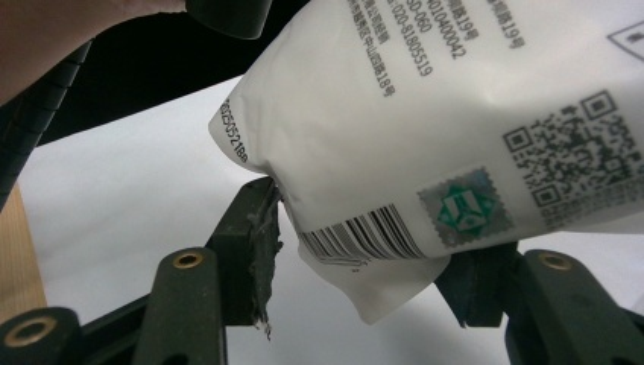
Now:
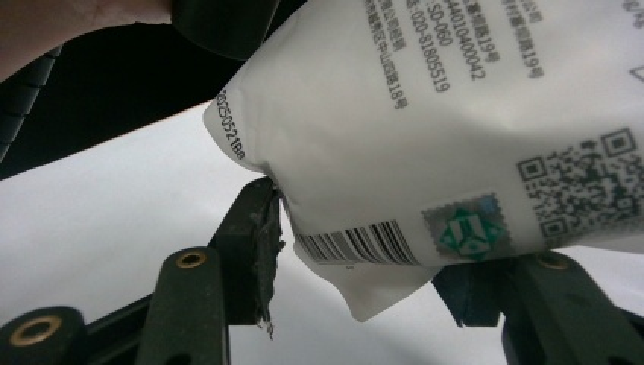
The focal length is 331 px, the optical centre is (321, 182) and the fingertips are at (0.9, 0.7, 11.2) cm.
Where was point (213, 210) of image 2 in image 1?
[234, 175]
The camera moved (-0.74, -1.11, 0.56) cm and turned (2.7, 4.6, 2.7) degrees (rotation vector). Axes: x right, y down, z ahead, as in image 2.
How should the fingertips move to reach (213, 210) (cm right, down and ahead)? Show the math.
In image 1: (234, 175)
Lens distortion: small
Corrected for the turn = (234, 175) rotated by (-2.7, -4.6, -2.7) degrees = (205, 195)
Parallax in y = 195 - 210 = -15 px
Pixels from centre = 195 - 182 = 13 px
Depth = (focal length · move down - pixels from centre · move ahead) / parallax = (331 · (-1.11) - 13 · 0.56) / (-15) = (-367.41 - 7.28) / (-15) = -374.69 / (-15) = 25.0 cm
Right of the camera = (x - centre x) · depth / focal length = (213 - 321) · 25.0 / 331 = -8.2 cm
Down from the camera = (y - centre y) · depth / focal length = (210 - 182) · 25.0 / 331 = 2.1 cm
From the fingertips = (right, down, depth) - fingertips = (-8.2, 2.1, 25.0) - (0.9, 0.7, 11.2) = (-9.1, 1.4, 13.8) cm
Between the fingers? no
